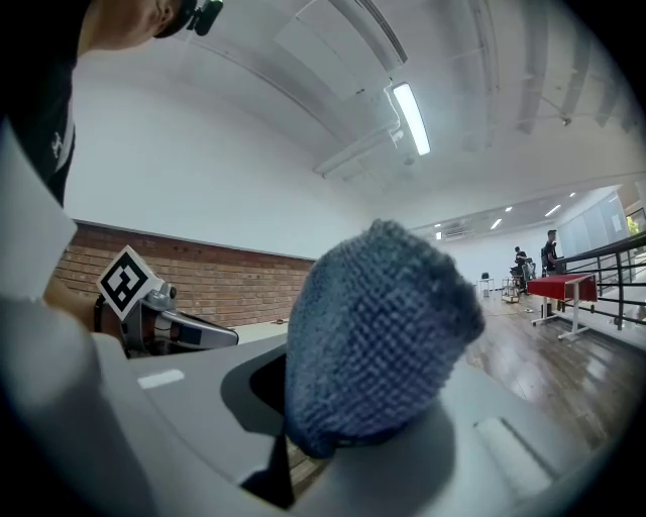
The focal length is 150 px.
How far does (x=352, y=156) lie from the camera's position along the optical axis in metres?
1.89

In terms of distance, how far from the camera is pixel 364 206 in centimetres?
328.4

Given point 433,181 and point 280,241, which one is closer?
point 280,241

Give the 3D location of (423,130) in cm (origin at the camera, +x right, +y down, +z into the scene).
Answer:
(123.7, -159.0, 141.0)

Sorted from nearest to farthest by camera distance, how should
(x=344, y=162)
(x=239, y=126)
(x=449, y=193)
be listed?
1. (x=239, y=126)
2. (x=344, y=162)
3. (x=449, y=193)

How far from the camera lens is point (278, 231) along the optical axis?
5.084 feet

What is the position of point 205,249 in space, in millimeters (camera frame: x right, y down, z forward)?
(-1017, -55, 1104)

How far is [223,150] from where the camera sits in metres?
1.14

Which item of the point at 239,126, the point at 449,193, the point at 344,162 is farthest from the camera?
the point at 449,193

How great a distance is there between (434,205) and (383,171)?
4.076ft

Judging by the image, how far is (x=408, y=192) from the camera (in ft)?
9.70

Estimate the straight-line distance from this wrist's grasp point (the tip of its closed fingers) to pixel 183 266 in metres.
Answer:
1.40

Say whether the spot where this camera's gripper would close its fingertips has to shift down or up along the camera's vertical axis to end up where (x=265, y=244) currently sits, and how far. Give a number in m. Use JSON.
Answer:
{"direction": "up", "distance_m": 0.166}

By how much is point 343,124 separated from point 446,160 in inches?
93.71

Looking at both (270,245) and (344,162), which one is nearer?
(270,245)

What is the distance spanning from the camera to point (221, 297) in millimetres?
1139

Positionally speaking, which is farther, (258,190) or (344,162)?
(344,162)

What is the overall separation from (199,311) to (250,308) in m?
0.45

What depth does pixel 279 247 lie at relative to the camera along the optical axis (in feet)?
5.03

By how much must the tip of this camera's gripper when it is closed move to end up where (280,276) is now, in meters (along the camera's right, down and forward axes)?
(-0.486, 0.161, 1.511)

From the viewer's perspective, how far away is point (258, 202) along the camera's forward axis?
4.646 feet

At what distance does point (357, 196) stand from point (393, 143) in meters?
1.50

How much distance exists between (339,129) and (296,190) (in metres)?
1.08

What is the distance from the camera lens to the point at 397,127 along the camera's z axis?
1.35m

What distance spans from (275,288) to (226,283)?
0.49 m

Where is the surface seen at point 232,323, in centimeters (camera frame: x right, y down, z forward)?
(-80.8, 58.5, 115.2)

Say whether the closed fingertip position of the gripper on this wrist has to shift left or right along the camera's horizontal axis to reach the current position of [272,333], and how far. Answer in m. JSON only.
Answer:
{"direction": "left", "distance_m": 0.390}
